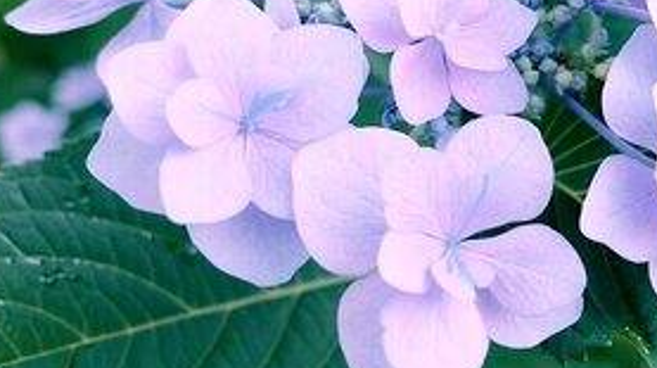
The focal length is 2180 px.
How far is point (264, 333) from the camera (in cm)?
37.0
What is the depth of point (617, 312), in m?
0.322
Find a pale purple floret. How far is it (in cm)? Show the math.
Position in the image: (226, 127)
Edges: (190, 236), (271, 17)
Apparent size = sqrt((271 - 190)^2 + (236 - 17)^2) = 233 px
Physical size ≈ 3.2 cm
Distance = focal length * physical size / apparent size = 2180 * 3.2 / 233 = 29.9 cm
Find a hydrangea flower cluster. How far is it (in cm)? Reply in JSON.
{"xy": [458, 77], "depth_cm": 30.6}
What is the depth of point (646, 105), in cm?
30.3
